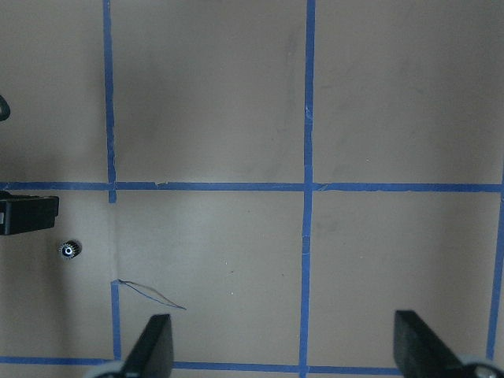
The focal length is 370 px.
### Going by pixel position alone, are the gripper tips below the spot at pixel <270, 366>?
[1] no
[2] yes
1

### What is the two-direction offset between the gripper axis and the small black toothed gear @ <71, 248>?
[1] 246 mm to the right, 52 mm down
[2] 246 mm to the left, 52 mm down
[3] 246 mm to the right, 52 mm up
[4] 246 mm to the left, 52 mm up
2

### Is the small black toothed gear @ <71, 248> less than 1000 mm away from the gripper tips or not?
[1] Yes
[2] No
1

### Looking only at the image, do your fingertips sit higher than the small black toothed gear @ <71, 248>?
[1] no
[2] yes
1

